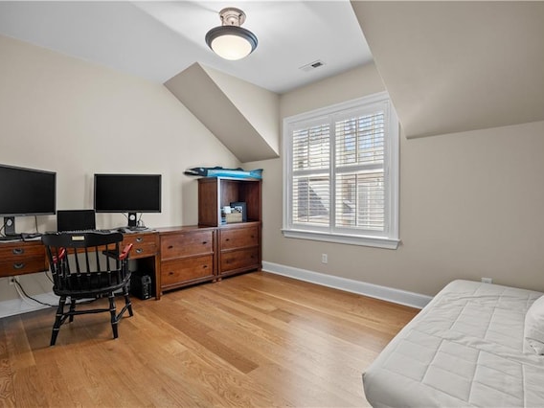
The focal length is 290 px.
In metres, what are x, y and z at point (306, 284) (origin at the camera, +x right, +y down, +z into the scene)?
(0.43, 1.02, 3.66)

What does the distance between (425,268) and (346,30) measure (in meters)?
2.38

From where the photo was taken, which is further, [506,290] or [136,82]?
[136,82]

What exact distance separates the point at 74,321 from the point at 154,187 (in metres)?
1.49

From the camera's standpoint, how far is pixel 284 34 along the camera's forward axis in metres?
2.68

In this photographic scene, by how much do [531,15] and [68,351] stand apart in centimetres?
370

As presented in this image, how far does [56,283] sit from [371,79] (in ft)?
11.6

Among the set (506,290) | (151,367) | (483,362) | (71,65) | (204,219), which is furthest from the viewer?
(204,219)

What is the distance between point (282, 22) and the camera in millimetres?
2494

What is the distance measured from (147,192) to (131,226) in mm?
433

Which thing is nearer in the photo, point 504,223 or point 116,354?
point 116,354

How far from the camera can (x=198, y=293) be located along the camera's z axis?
10.8ft

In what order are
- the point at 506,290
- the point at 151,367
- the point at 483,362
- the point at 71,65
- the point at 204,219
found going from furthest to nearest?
1. the point at 204,219
2. the point at 71,65
3. the point at 506,290
4. the point at 151,367
5. the point at 483,362

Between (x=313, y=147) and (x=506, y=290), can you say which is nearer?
(x=506, y=290)

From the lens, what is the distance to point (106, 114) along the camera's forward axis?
326 centimetres

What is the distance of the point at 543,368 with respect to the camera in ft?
4.05

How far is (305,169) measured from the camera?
154 inches

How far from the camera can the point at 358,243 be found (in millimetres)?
3339

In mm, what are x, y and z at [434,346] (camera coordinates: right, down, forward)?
(786, 689, 1417)

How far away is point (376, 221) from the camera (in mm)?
3212

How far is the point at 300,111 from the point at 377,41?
1.80 metres

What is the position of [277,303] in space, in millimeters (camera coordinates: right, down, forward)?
(54, 1036, 3021)

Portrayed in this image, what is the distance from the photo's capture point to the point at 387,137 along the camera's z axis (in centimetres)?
311
